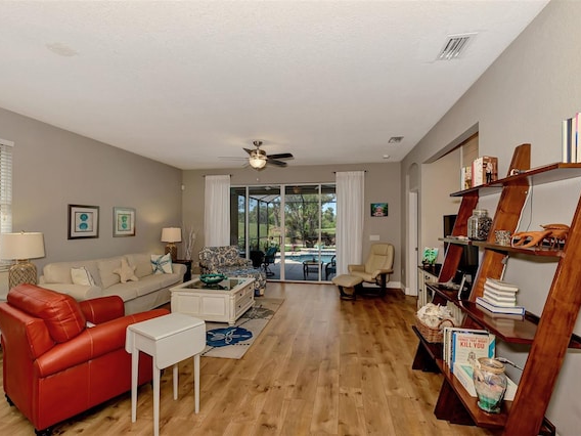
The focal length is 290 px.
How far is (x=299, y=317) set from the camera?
4383mm

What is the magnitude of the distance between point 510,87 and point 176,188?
21.6 ft

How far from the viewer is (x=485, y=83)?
2557 millimetres

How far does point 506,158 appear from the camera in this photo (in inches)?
88.0

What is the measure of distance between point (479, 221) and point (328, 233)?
470 cm

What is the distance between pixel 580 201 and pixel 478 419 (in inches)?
48.4

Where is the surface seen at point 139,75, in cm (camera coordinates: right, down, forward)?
(-135, -128, 262)

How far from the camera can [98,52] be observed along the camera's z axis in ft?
7.43

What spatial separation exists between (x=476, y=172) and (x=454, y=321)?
1301mm

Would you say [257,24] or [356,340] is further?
[356,340]

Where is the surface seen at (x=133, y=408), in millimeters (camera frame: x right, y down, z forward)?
(-1117, 1357, 2076)

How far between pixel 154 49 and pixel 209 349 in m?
2.95

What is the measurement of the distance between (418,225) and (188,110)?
4045mm

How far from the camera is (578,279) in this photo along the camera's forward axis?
132 centimetres

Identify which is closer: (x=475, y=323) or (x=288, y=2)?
(x=288, y=2)

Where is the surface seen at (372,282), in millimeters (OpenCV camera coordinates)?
(1613, 1274, 5736)

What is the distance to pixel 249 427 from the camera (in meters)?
2.06

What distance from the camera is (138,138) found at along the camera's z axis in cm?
464

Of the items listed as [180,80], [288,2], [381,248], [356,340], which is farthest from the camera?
[381,248]

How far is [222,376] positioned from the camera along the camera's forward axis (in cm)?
273

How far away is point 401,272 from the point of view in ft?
20.4

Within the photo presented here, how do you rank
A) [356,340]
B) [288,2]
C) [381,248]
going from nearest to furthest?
[288,2], [356,340], [381,248]

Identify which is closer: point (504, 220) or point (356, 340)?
point (504, 220)
